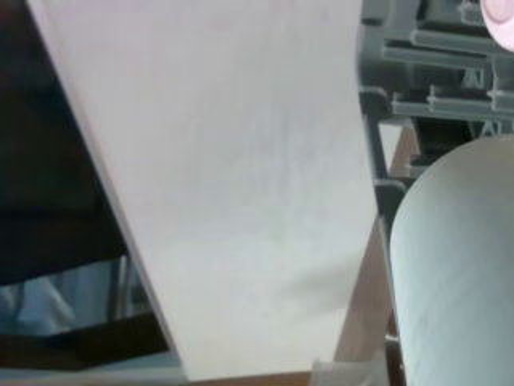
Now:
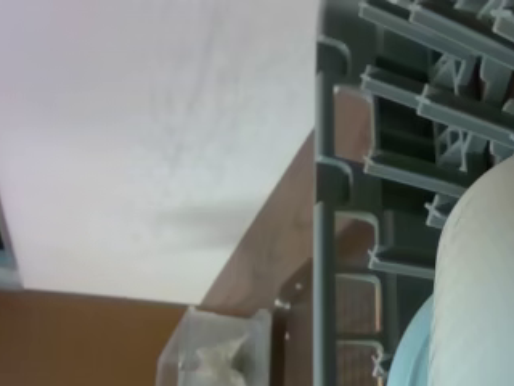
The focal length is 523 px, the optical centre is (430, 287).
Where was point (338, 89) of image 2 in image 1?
[382, 124]
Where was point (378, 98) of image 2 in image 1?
[416, 119]
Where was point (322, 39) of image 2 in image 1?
[362, 89]
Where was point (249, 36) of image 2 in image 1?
[315, 112]
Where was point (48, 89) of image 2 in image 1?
[177, 202]
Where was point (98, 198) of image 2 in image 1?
[229, 286]
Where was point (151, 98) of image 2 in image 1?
[252, 188]
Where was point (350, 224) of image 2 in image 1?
hidden
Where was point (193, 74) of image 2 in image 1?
[279, 158]
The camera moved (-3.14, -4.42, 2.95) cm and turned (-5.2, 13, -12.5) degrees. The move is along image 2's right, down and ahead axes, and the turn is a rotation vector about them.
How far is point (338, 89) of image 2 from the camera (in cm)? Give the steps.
Same point in image 1: (382, 124)
Lens distortion: small
Without the rotation = (382, 124) rotated by (5.2, -13, 12.5) degrees = (300, 42)
Parallax in y = 42 − 89 = -47 px
Pixels from centre = 42 − 287 = -245 px
Depth = (focal length × move down − pixels from centre × move ahead) ÷ parallax = (523 × (-4.42) − (-245) × 2.95) ÷ (-47) = (-2311.66 − (-722.75)) ÷ (-47) = -1588.91 ÷ (-47) = 33.8 cm
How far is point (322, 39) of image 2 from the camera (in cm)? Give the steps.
Same point in image 1: (362, 89)
Lens distortion: small
Without the rotation = (362, 89) rotated by (5.2, -13, 12.5) degrees = (286, -3)
Parallax in y = -3 − 39 = -42 px
Pixels from centre = -3 − 287 = -290 px
Depth = (focal length × move down − pixels from centre × move ahead) ÷ parallax = (523 × (-4.42) − (-290) × 2.95) ÷ (-42) = (-2311.66 − (-855.5)) ÷ (-42) = -1456.16 ÷ (-42) = 34.7 cm
